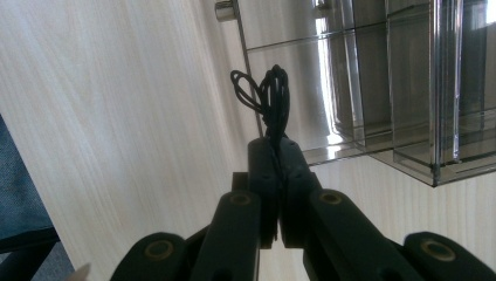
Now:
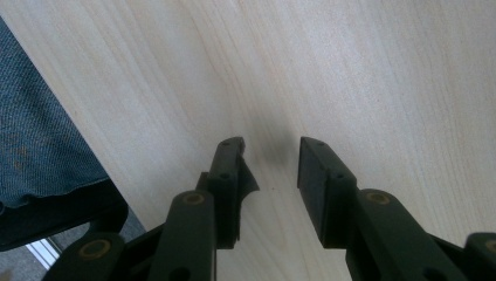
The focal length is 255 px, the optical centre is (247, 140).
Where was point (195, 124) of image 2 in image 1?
[126, 228]
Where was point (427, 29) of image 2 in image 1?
hidden
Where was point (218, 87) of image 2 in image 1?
[142, 212]
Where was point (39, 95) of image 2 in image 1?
[25, 186]
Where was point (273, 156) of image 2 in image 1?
hidden
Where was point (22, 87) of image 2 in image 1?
[15, 181]
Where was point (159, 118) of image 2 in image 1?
[105, 223]
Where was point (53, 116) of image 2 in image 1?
[30, 198]
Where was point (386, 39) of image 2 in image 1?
hidden
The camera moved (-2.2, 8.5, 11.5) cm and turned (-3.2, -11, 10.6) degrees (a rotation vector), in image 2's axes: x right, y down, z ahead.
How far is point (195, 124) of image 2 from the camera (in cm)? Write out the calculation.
Same point in image 1: (126, 228)
Lens distortion: small
With the camera's turn undone = (126, 228) rotated by (3.2, 11, -10.6) degrees = (198, 222)
Disparity in y = 222 - 124 = 98 px
Pixels from centre = 222 - 140 = 82 px
Depth = (focal length * move down - pixels from centre * move ahead) / disparity = (255 * 8.5 - 82 * 11.5) / 98 = (2167.5 - 943) / 98 = 1224.5 / 98 = 12.5 cm
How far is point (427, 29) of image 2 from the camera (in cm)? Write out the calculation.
Same point in image 1: hidden, so can't triangulate
Depth ~ 10.8 cm
